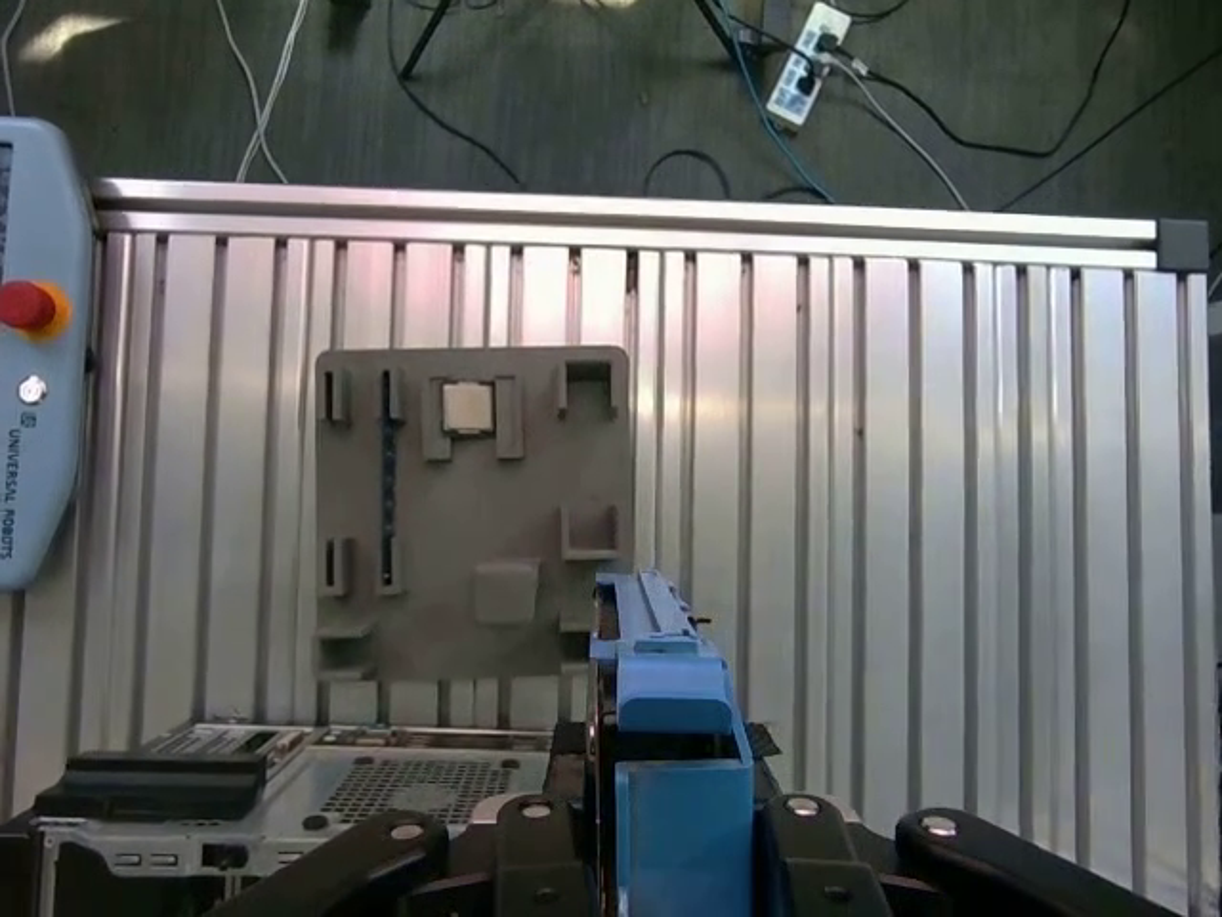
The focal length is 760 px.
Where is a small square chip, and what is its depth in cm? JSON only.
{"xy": [463, 405], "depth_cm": 49.3}
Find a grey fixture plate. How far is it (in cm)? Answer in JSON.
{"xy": [468, 505], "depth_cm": 49.8}
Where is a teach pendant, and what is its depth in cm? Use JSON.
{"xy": [29, 383], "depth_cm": 46.3}
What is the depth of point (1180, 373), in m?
0.539
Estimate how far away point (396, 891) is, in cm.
10.1
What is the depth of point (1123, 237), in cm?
54.2
